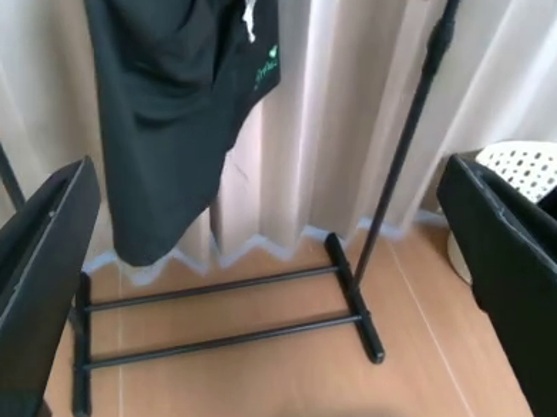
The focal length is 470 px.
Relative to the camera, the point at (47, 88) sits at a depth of 0.9 m.
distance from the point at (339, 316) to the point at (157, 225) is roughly 0.8 m
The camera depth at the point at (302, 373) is 1.3 m.
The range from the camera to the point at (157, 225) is 0.7 m.
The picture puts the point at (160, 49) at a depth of 0.5 m.
